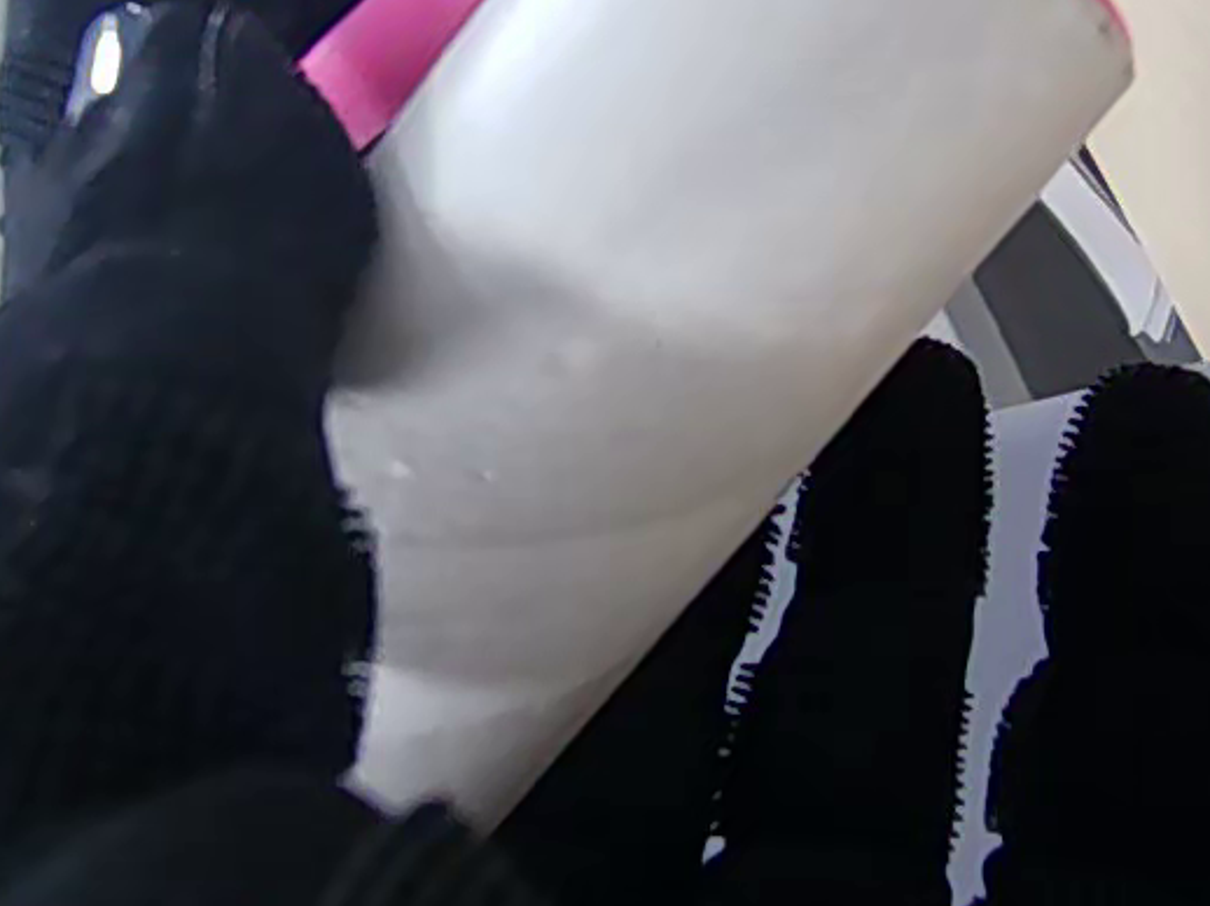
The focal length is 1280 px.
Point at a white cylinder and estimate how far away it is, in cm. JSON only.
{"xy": [765, 94], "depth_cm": 8.9}
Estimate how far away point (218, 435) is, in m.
0.063
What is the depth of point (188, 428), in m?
0.062
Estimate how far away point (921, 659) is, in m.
0.124
